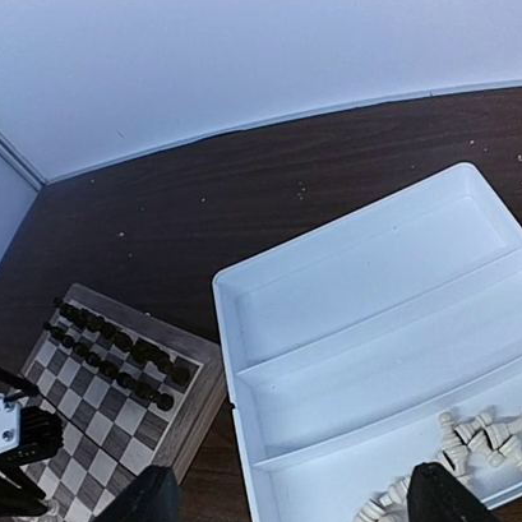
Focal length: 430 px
### Say whether the arm needs to shift left or right to align with the white plastic tray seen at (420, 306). Use a full sentence.
Compared with the jaws, the white plastic tray is off to the right.

### if the hand moves 100 millimeters straight ahead, does it still fall short of the white plastic tray
Write 1 for yes and 0 for no.
1

